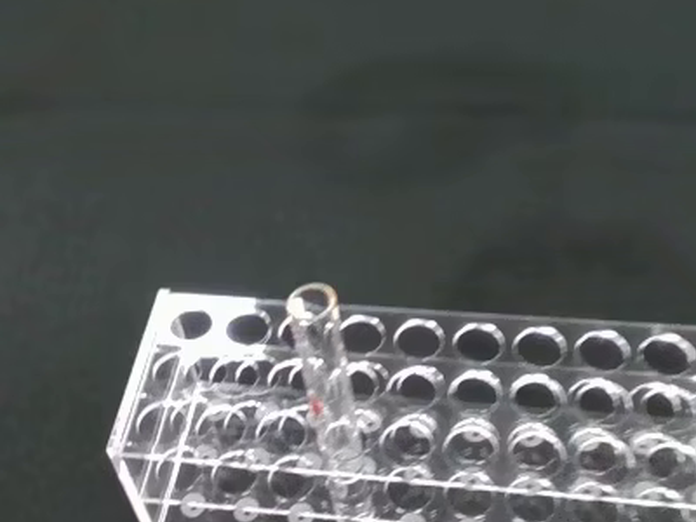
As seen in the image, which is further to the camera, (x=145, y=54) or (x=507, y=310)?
(x=145, y=54)

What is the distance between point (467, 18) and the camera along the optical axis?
2.227ft

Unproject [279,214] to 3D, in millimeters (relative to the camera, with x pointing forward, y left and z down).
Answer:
(577, 37, -25)

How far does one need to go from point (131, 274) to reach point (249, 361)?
12.4 centimetres

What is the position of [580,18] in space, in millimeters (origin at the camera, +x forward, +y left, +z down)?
(670, -144, -151)

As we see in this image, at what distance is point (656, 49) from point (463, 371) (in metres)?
0.316

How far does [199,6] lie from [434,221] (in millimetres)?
251

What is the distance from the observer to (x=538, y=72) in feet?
2.098

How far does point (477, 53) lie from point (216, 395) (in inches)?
12.11

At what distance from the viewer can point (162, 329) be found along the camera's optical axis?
43.8 cm

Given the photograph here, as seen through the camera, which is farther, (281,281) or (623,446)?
(281,281)

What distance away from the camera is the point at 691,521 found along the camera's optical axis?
16.53 inches

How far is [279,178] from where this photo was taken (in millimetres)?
596

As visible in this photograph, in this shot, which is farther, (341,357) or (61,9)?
(61,9)

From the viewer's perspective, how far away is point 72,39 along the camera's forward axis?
695 mm

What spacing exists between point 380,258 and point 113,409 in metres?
0.155

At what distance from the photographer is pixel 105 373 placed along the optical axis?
1.687 ft

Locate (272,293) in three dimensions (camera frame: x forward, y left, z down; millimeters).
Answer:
(541, 39, 16)

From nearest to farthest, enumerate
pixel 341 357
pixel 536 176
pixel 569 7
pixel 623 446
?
1. pixel 341 357
2. pixel 623 446
3. pixel 536 176
4. pixel 569 7

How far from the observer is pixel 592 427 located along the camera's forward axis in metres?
0.423

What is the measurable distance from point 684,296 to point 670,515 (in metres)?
0.134

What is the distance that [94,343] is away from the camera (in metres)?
0.527

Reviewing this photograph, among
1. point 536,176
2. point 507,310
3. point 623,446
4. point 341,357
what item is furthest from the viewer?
point 536,176
